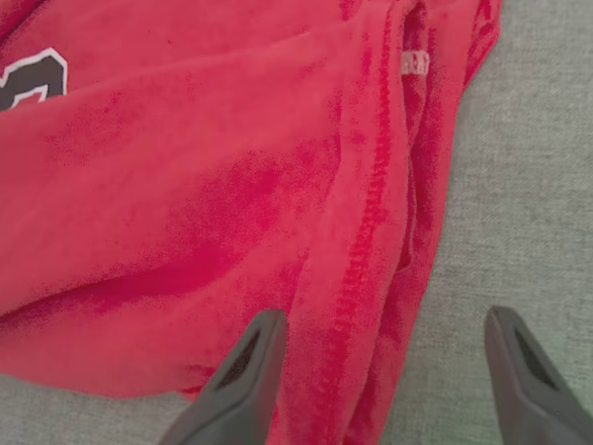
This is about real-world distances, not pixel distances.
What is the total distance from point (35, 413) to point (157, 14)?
0.505 feet

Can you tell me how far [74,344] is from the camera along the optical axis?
0.537 feet

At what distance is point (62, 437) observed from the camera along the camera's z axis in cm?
16.8

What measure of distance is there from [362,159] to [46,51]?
0.166 meters

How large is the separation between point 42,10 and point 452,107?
19.4cm

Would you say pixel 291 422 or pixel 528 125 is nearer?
pixel 291 422

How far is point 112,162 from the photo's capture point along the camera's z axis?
0.169 m

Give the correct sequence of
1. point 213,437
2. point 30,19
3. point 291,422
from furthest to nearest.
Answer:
1. point 30,19
2. point 291,422
3. point 213,437

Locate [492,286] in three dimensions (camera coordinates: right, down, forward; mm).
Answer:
(56, 18, 133)

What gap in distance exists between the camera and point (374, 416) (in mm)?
125

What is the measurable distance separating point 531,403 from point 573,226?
0.076 meters

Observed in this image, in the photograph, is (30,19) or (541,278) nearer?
(541,278)

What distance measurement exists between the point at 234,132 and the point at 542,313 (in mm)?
106

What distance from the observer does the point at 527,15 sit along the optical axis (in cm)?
17.0

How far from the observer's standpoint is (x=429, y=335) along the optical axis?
5.27 inches

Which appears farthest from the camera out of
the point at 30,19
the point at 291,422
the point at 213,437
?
the point at 30,19

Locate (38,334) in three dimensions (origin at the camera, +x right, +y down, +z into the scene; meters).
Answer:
(-0.083, 0.037, 0.171)

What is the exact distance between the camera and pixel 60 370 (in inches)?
6.55

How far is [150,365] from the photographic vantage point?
0.149 meters

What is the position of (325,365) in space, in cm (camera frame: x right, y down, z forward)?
(0.7, 3.4, 11.6)

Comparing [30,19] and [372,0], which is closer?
[372,0]

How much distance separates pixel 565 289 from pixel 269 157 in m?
0.093

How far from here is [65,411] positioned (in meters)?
0.171
